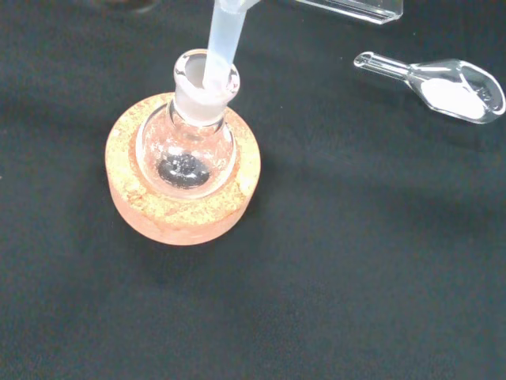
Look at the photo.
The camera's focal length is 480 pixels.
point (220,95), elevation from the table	3 in.
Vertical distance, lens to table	10 in.
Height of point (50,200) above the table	0 in.
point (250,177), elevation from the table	1 in.
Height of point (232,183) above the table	1 in.
